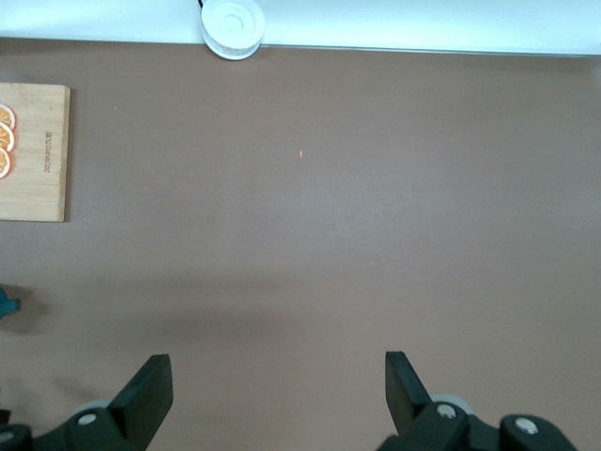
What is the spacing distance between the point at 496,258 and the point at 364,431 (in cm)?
38.5

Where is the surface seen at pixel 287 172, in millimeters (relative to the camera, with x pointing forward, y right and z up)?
(638, -26, 96)

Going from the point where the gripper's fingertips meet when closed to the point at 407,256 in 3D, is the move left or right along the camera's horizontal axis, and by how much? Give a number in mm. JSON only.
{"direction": "right", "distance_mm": 195}

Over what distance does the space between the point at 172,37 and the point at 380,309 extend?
60.4 centimetres

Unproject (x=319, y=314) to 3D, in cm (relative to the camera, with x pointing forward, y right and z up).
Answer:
(63.8, 3.0, -15.3)

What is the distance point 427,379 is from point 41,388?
679mm

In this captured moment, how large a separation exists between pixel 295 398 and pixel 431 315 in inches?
11.10

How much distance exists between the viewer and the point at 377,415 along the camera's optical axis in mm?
639

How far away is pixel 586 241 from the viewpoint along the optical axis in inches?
25.40

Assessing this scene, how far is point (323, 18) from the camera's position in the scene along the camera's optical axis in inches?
24.64

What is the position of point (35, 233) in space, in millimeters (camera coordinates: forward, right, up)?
(631, -470, -11)

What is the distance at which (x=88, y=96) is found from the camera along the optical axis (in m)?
0.634

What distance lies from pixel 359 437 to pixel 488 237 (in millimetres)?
423

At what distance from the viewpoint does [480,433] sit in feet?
0.331

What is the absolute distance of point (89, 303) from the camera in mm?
633

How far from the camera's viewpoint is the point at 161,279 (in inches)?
24.99

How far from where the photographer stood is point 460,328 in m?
0.641

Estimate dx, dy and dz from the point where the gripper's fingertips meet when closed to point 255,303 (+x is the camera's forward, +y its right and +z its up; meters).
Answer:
(0.473, -0.071, -0.075)

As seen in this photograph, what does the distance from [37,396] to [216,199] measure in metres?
0.467

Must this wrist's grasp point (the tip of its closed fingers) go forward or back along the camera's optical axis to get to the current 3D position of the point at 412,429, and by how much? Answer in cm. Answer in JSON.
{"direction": "back", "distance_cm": 6.6}

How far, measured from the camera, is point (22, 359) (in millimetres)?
631

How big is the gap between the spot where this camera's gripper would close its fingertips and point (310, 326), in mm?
489
